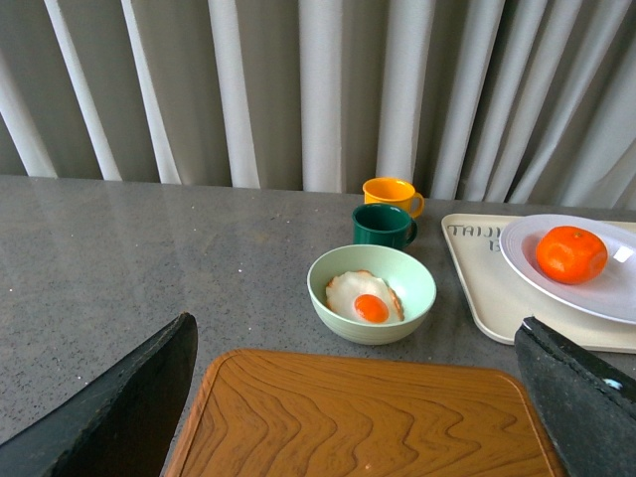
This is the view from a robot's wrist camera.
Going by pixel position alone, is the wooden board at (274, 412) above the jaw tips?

No.

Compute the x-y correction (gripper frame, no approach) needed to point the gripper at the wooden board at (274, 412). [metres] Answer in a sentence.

Aligning the claw with the wooden board at (274, 412) in gripper coordinates takes 0.043 m to the left and 0.213 m down.

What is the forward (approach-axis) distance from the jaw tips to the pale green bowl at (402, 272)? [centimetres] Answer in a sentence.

Along the gripper's pointing direction, the pale green bowl at (402, 272) lies ahead of the fingertips by 29.3 cm.

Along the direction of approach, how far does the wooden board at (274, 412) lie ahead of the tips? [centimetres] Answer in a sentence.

To be level with the wooden board at (274, 412), the gripper must still advance 13.5 cm.

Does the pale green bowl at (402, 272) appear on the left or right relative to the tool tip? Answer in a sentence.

To line up with the pale green bowl at (402, 272), the gripper must shift right.

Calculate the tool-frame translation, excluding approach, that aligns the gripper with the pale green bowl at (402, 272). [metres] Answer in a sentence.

To center the pale green bowl at (402, 272) on the tool axis, the gripper moves 0.088 m to the right and 0.182 m down.

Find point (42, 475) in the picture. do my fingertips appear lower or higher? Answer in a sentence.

The fingertips are higher in the picture.

